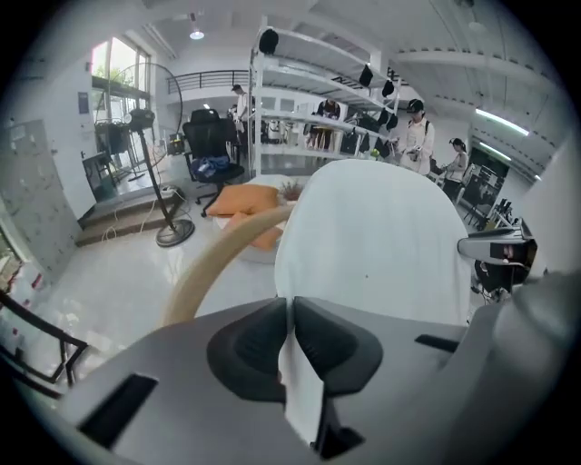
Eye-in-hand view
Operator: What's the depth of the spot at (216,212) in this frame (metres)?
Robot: approximately 1.05 metres
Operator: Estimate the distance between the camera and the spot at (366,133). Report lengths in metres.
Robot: approximately 1.58 metres
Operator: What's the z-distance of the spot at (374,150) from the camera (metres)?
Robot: approximately 1.41 metres
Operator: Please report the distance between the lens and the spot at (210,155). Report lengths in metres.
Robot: approximately 1.50 metres
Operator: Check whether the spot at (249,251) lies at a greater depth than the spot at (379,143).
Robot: no
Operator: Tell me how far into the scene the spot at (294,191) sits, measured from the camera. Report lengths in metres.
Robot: approximately 1.26 metres
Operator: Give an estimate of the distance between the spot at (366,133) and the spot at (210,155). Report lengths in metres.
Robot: approximately 2.15 metres
